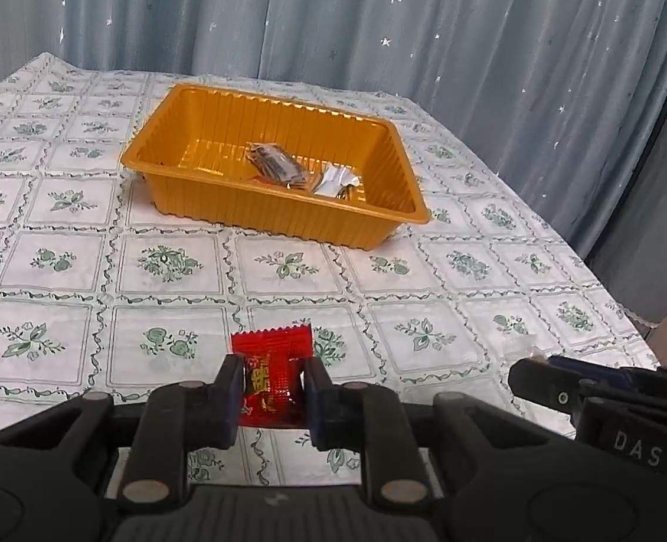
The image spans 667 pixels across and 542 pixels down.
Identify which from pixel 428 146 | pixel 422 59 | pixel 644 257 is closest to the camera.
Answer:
pixel 428 146

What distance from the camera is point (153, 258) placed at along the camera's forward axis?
1.135 ft

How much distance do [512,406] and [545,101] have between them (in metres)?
1.083

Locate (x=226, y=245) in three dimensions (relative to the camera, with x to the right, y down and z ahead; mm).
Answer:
(-95, -23, 385)

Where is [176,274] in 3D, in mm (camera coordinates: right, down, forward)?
(-126, 3, 340)

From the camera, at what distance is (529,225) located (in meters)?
0.569

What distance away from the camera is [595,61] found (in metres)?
1.043

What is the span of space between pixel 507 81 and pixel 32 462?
1.148 m

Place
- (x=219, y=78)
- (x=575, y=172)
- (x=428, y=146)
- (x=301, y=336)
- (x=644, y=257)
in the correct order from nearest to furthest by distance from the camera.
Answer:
(x=301, y=336) → (x=428, y=146) → (x=219, y=78) → (x=644, y=257) → (x=575, y=172)

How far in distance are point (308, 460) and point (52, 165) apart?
39.7 centimetres

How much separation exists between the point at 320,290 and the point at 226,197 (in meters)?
0.114

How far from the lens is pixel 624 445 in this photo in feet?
0.398

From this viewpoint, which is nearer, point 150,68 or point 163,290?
point 163,290

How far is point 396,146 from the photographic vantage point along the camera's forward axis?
482 millimetres

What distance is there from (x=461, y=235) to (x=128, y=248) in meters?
0.358

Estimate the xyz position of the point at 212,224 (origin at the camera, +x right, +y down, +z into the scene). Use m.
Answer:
(-0.113, -0.044, 0.402)

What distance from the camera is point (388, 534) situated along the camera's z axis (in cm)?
5.3

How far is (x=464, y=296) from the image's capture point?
0.416m

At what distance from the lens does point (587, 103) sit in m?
1.128

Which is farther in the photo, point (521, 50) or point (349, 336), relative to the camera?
point (521, 50)

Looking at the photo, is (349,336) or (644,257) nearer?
(349,336)

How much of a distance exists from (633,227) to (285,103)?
1.216m

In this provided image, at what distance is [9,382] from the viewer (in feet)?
0.724
